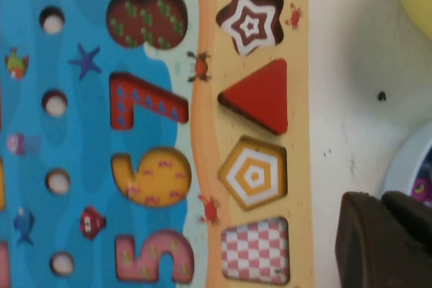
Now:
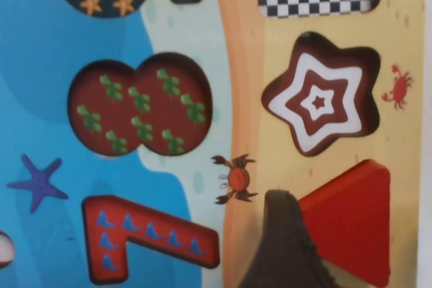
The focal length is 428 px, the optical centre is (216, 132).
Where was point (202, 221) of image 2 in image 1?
[179, 92]
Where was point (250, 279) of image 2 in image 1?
on the gripper
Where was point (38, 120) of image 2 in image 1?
[88, 24]
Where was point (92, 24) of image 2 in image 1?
out of view
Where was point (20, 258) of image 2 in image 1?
[70, 106]
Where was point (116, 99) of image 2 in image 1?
[133, 16]
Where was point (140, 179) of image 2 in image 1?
[144, 63]
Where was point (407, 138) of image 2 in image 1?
[301, 49]
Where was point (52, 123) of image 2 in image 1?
[96, 26]
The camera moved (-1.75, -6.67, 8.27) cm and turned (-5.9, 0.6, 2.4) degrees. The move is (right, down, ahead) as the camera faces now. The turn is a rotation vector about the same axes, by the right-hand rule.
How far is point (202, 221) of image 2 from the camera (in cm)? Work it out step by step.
Match in image 1: (179, 92)
Lens distortion: small
Without the rotation = (179, 92) rotated by (5.9, -0.6, -2.4) degrees = (171, 49)
Parallax in y = 49 - 221 = -172 px
Pixels from centre = 49 - 132 = -83 px
Depth = (focal length · move down - pixels from centre · move ahead) / parallax = (428 · (-6.67) - (-83) · 8.27) / (-172) = (-2854.76 - (-686.41)) / (-172) = -2168.35 / (-172) = 12.6 cm
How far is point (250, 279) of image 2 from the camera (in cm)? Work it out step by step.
Match in image 1: it moves with the camera, so can't triangulate
Depth ≈ 6.9 cm
